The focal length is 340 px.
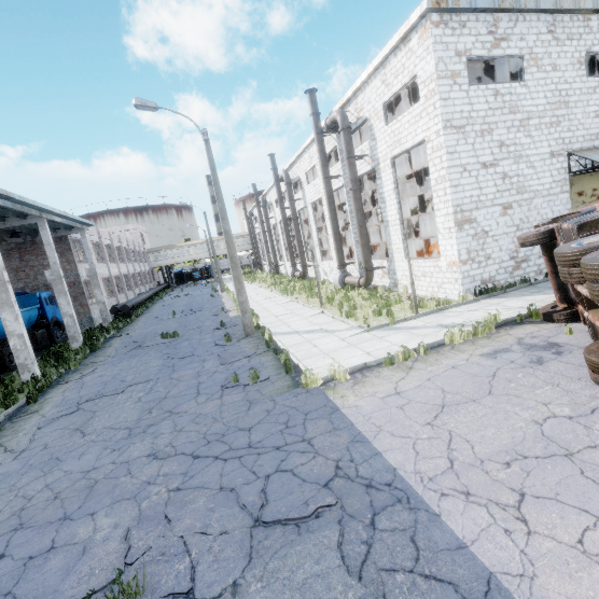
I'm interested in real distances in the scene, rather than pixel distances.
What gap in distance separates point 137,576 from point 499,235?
15.8 metres

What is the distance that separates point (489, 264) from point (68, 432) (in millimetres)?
15797

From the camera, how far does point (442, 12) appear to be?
41.4ft

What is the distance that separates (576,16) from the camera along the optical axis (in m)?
14.3

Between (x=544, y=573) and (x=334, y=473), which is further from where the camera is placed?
(x=334, y=473)

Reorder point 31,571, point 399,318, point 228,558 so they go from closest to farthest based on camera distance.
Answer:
point 228,558
point 31,571
point 399,318

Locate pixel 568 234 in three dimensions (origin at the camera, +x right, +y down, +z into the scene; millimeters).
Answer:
(6002, -1451, 7404)

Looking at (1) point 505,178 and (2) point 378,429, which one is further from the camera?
(1) point 505,178

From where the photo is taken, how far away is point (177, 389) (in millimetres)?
10715

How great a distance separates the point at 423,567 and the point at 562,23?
67.4 feet

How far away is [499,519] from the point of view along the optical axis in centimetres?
397

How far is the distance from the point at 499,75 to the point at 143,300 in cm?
3739

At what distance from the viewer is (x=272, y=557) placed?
4170 millimetres

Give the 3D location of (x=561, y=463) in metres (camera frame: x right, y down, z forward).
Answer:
(3.61, 2.26, 4.58)

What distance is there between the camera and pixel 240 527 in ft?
15.6

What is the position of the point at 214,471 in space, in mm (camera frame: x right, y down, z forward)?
(-1470, 3024, 6151)

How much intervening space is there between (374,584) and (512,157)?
16100 mm

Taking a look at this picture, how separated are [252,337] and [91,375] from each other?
664 centimetres

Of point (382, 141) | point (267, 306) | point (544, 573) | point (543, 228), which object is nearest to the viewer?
point (544, 573)

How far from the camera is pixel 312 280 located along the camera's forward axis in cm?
3091

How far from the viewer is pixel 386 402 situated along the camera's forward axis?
7.25 meters

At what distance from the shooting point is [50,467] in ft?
24.9

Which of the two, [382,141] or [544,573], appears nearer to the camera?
[544,573]
